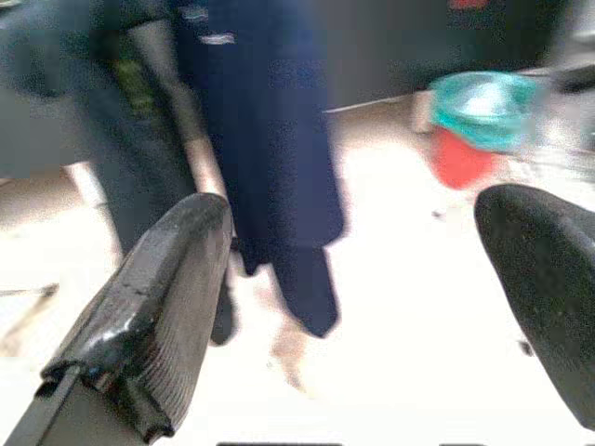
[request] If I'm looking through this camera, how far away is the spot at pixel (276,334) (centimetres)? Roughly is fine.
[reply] Around 79 centimetres
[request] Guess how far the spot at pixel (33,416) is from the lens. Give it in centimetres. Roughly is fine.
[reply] Around 5 centimetres
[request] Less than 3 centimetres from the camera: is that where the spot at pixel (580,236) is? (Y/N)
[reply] N
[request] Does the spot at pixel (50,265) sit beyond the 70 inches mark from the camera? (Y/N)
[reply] N
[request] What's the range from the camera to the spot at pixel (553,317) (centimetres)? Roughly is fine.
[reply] Around 7 centimetres
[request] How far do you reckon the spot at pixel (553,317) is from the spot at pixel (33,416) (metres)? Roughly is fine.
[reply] Around 0.09 metres
